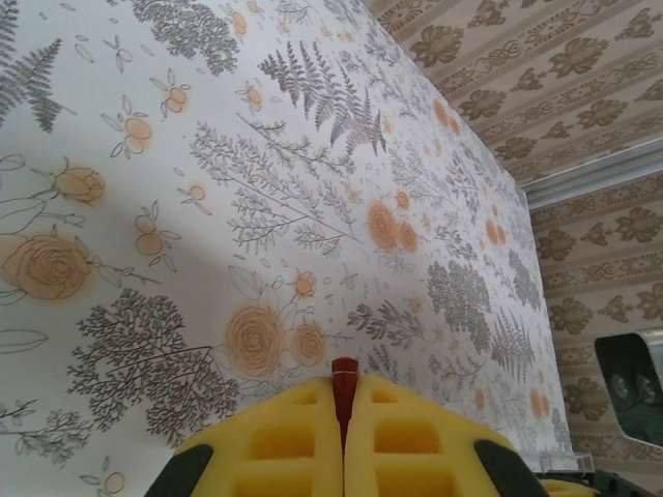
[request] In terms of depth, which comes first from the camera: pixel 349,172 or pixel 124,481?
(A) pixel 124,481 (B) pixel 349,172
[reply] (A)
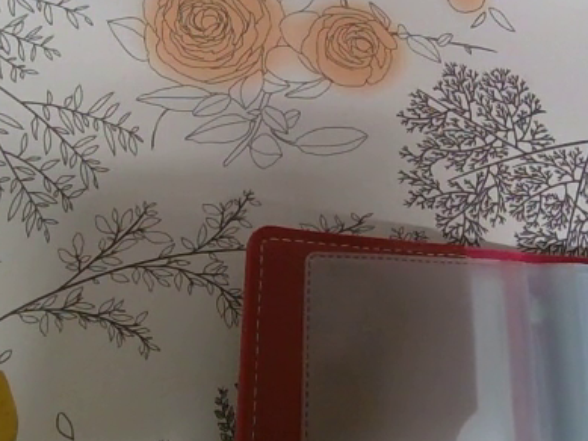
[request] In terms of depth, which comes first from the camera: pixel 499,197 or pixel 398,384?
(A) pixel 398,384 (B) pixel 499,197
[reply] (A)
